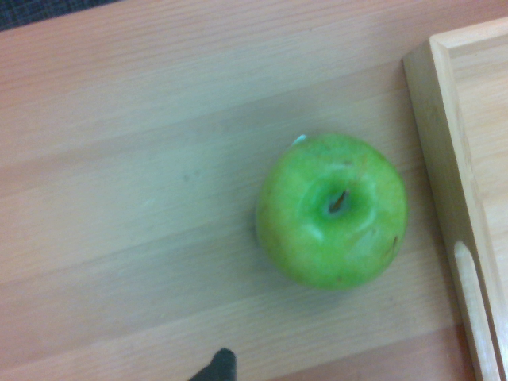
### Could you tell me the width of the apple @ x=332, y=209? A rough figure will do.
63 millimetres.

